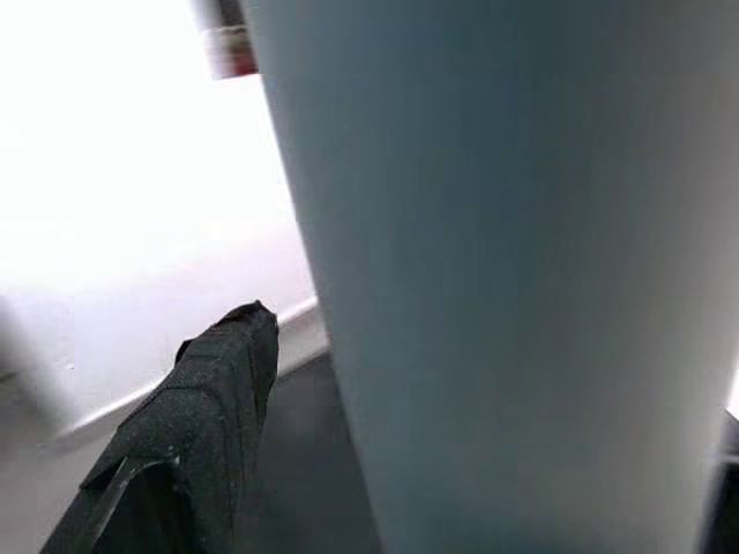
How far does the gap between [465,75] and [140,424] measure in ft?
0.20

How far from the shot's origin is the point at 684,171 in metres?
0.04

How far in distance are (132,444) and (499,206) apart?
5.5 centimetres

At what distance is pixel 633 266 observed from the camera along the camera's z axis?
0.150ft

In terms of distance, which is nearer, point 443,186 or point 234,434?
point 443,186

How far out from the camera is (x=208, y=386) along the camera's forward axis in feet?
0.23

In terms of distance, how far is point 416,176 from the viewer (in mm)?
44

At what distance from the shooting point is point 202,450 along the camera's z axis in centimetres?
6.4

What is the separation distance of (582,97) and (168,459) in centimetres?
6.2

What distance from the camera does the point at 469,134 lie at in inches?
1.66

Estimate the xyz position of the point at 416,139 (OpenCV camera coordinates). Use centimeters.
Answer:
(0.4, -1.2, 4.3)

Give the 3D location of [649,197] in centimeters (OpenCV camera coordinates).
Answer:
(2.7, -0.7, 4.4)

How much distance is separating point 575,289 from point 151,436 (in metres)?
0.06

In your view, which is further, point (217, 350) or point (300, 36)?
point (217, 350)

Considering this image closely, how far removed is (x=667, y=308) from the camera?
46 millimetres

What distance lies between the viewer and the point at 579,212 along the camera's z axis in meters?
0.04
